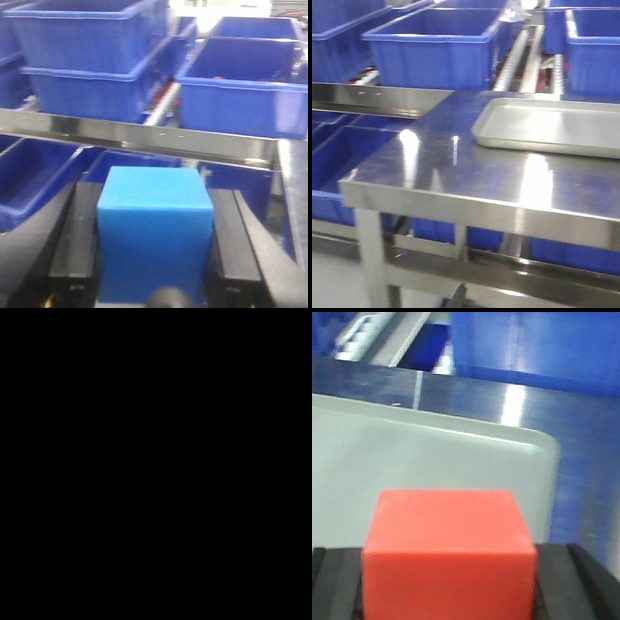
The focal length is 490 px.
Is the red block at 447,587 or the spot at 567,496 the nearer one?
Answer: red block at 447,587
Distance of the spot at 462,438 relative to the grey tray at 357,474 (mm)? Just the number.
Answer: 126
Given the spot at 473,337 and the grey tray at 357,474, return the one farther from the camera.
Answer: spot at 473,337
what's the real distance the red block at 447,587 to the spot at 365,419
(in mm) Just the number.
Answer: 499
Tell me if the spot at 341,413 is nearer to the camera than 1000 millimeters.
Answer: yes
